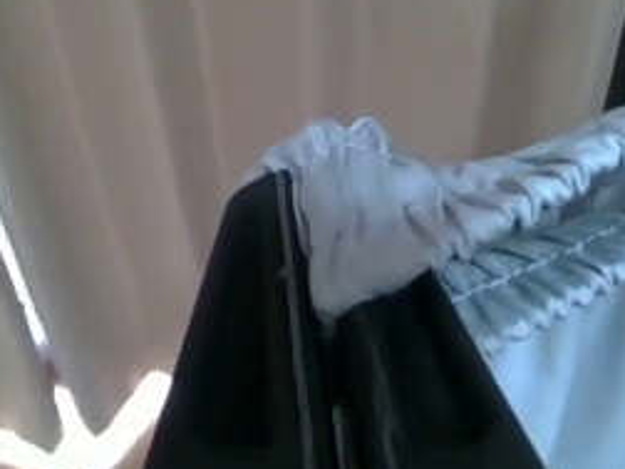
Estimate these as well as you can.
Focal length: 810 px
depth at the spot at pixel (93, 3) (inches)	30.4
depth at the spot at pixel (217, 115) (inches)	36.0
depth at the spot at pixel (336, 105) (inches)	37.9
